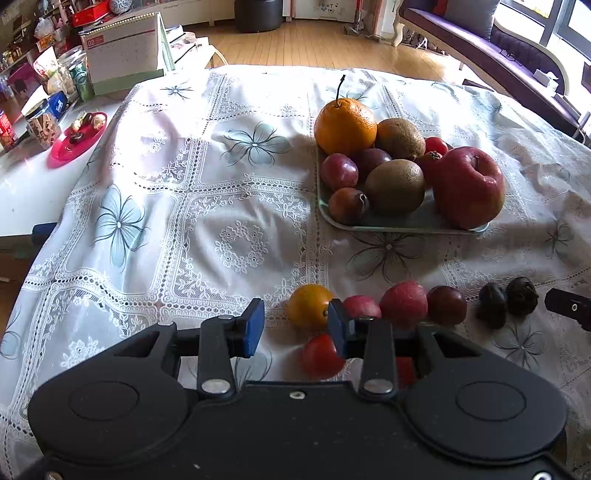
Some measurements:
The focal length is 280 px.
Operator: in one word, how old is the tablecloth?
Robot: unknown
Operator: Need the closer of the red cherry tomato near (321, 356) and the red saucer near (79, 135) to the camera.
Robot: red cherry tomato
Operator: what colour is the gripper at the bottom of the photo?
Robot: it's black with some blue at the tips.
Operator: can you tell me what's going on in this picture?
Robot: a black robot gripper is reaching over a table with a patterned cloth, where various fruits sit on a tray and loose on the cloth.
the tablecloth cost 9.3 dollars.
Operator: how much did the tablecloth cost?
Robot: 9.3 dollars
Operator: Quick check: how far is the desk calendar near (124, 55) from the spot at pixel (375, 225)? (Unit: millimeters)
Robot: 754
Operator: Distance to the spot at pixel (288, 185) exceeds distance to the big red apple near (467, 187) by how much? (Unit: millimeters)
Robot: 59
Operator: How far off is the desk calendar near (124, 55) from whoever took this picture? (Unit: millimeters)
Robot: 494
